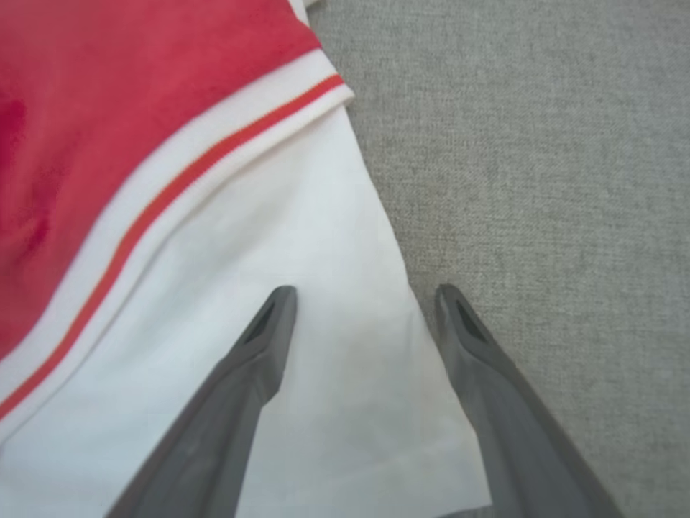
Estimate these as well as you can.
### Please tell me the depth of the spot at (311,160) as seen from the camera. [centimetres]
about 10.4 cm

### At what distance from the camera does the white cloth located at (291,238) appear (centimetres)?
about 10.2 cm

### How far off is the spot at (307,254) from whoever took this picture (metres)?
about 0.101 m

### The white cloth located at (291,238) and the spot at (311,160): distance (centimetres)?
about 2.4 cm

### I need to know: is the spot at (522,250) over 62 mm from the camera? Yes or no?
yes

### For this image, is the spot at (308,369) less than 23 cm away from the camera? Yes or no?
yes

